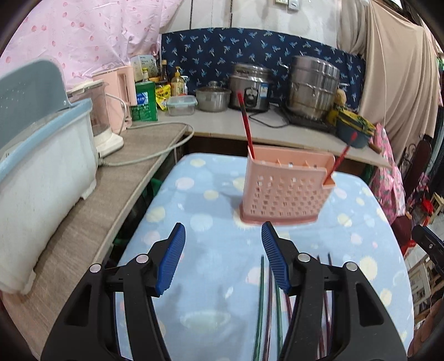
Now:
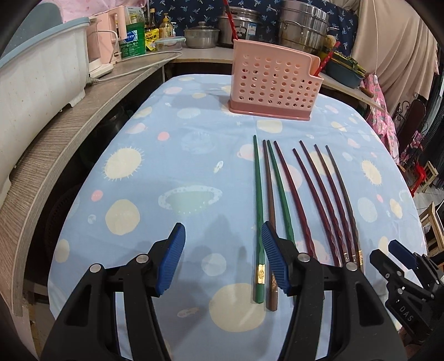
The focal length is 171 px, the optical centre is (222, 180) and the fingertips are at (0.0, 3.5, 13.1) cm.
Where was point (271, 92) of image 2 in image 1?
[282, 205]
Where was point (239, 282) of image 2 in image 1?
out of view
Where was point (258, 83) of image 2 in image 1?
[271, 199]
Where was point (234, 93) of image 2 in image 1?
[246, 206]
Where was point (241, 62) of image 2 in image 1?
[254, 182]
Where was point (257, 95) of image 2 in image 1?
[268, 209]
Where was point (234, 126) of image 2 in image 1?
[244, 245]
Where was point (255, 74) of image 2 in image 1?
[267, 192]
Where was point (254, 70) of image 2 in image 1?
[267, 189]
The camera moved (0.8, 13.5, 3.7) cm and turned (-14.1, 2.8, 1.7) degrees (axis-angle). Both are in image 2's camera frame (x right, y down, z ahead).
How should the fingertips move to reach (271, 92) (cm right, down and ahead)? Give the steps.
Match in image 1: (282, 205)
Lens distortion: too large to triangulate
Estimated depth ≈ 28.2 cm
Right of the camera ≈ 9.2 cm
Down from the camera ≈ -16.6 cm
From the fingertips = (right, down, depth) - fingertips = (9.2, -16.6, 28.2) - (0.0, 3.5, 13.1) = (9.2, -20.1, 15.1) cm
Would closing now pinch that exact spot? no
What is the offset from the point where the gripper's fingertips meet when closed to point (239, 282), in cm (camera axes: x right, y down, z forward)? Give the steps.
Match in image 1: out of view, so can't triangulate
Estimated depth ≈ 14.2 cm
Right of the camera ≈ 1.6 cm
Down from the camera ≈ 9.8 cm
From the fingertips = (right, down, depth) - fingertips = (1.6, 9.8, 14.2) - (0.0, 3.5, 13.1) = (1.6, 6.3, 1.1) cm
Would closing now pinch that exact spot? no
